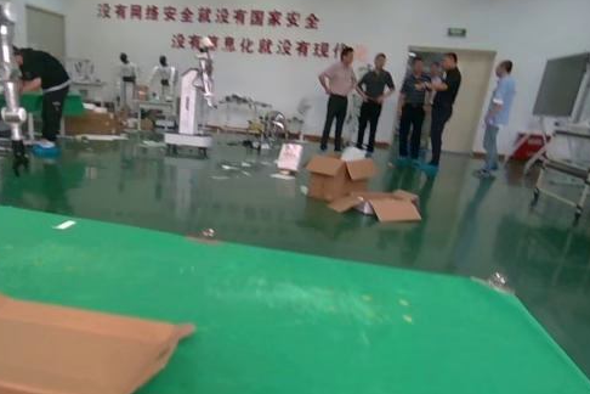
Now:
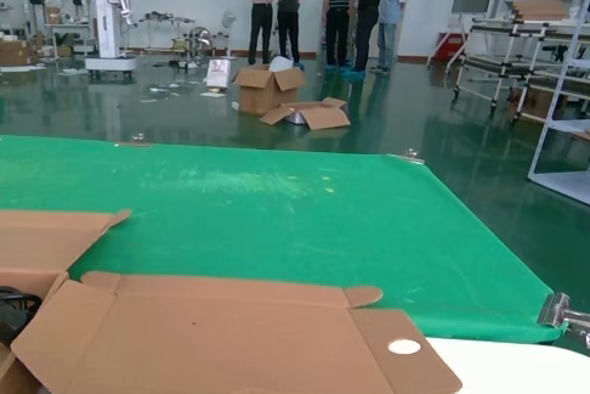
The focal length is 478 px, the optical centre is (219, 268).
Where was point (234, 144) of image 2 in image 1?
[301, 233]
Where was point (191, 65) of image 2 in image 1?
[264, 146]
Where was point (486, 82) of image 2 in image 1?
[568, 186]
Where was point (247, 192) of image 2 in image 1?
[317, 312]
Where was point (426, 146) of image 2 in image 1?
[500, 246]
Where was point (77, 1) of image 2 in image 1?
[164, 82]
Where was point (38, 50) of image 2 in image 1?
[123, 122]
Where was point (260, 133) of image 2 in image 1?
[327, 219]
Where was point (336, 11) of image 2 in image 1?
[412, 106]
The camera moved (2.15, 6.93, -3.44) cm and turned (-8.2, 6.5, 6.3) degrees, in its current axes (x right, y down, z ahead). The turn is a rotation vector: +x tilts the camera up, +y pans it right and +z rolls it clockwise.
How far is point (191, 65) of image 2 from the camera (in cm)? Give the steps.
Same point in image 1: (264, 146)
Lens distortion: small
Corrected for the turn = (264, 146) rotated by (8.2, -6.5, -6.3) degrees = (192, 69)
Parallax in y = 69 - 65 = 4 px, too small to triangulate
Depth by eye: about 561.8 cm
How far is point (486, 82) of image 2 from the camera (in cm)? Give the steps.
Same point in image 1: (568, 186)
Lens distortion: small
Corrected for the turn = (568, 186) rotated by (8.2, -6.5, -6.3) degrees = (489, 88)
Parallax in y = 88 - 82 = 6 px, too small to triangulate
Depth by eye: about 456.5 cm
